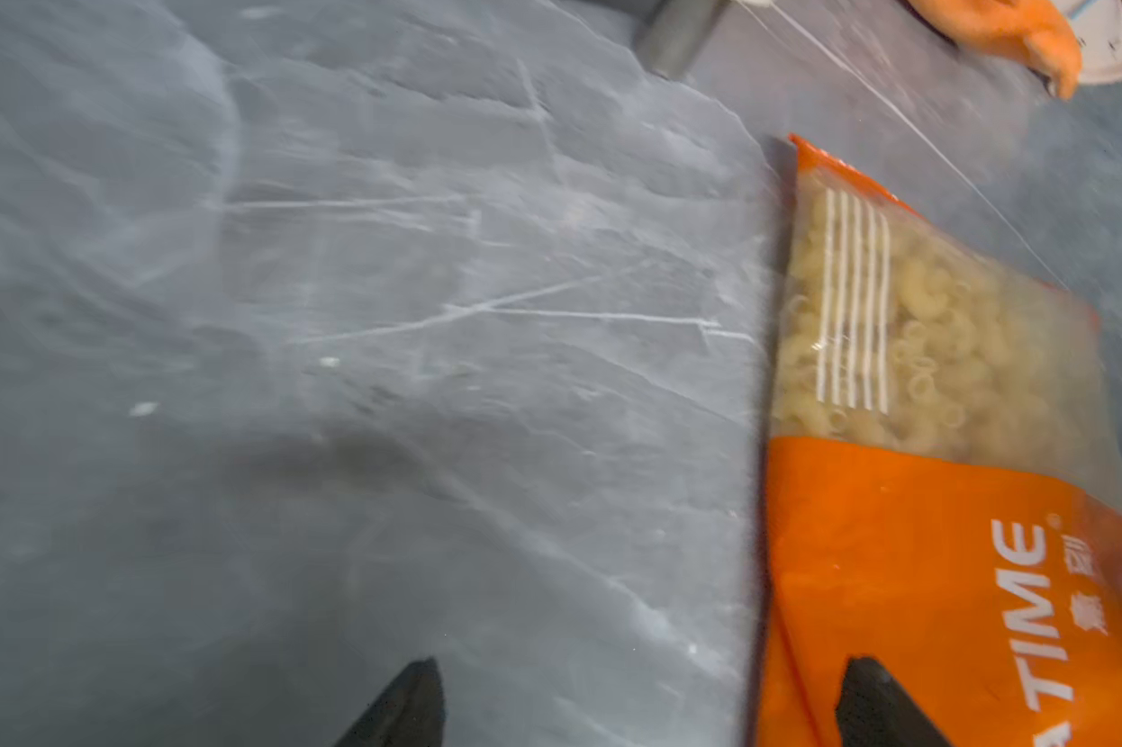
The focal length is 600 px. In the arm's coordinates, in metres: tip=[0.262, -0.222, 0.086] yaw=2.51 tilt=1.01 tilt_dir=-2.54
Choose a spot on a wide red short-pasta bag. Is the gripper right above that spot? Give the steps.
Wide red short-pasta bag: pixel (955, 543)
Where the gripper would land: (504, 689)
Error right in the picture ≈ 0.131 m
Error up in the picture ≈ 0.036 m
Picture right, in the arm's axes = (cos(yaw), sin(yaw)) = (cos(2.51), sin(2.51)) = (-0.807, 0.590)
Picture up, in the arm's axes = (-sin(yaw), cos(yaw)) = (-0.590, -0.807)
Move = error right × picture right + error up × picture up = 0.131 × (-0.807, 0.590) + 0.036 × (-0.590, -0.807) = (-0.127, 0.048) m
New position = tip + move = (0.262, -0.222) + (-0.127, 0.048) = (0.135, -0.174) m
Distance to move = √((-0.127)² + 0.048²) = 0.136 m
Lined up (within 0.02 m)? 0.136 ≥ 0.02, so no
